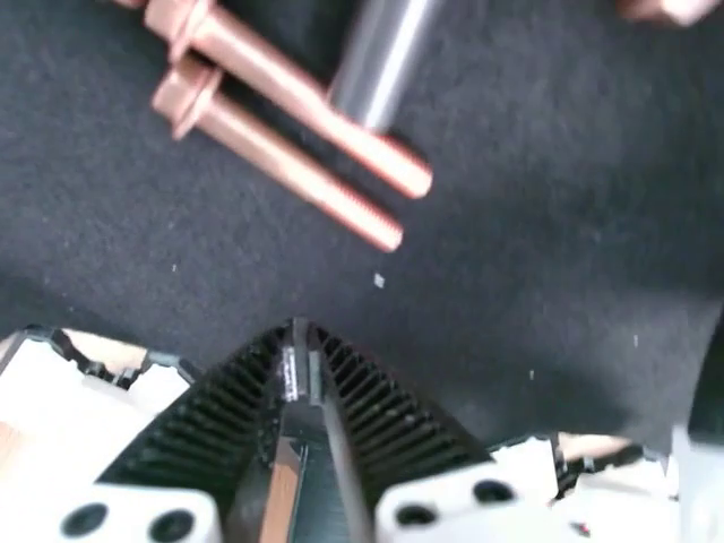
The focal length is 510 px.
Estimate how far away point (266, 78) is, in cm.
11.9
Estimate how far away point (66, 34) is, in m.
0.130
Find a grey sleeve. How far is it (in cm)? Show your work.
Position in the image: (378, 58)
Edges: (348, 42), (412, 68)
Apparent size = √((412 − 348)² + (68 − 42)²) = 69 px
Actual size ≈ 1.5 cm
Depth = focal length × actual size / apparent size = 510 × 1.5 / 69 = 11.1 cm
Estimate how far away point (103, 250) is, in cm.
18.2
